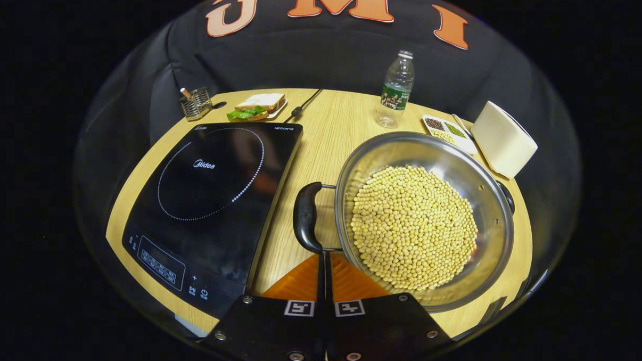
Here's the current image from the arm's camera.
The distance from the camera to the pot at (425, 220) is 21.2 centimetres.
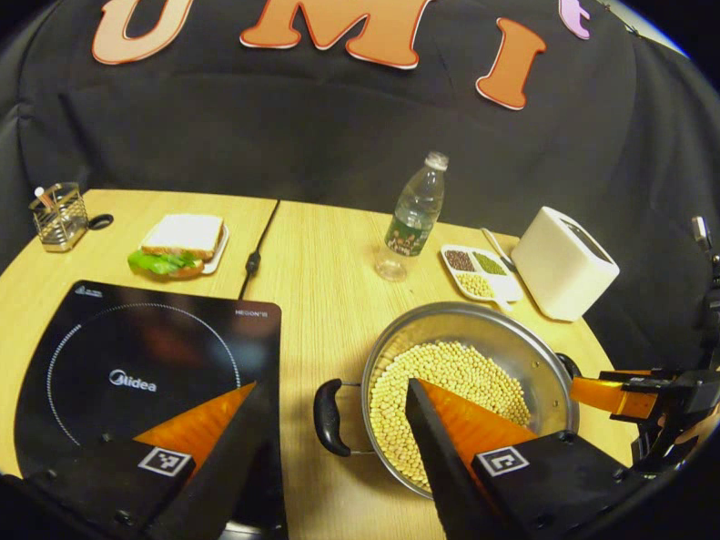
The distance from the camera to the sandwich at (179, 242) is 35.2 centimetres.
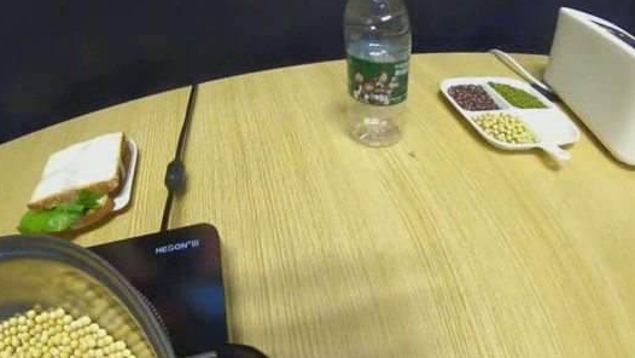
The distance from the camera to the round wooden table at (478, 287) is 23.6 centimetres.
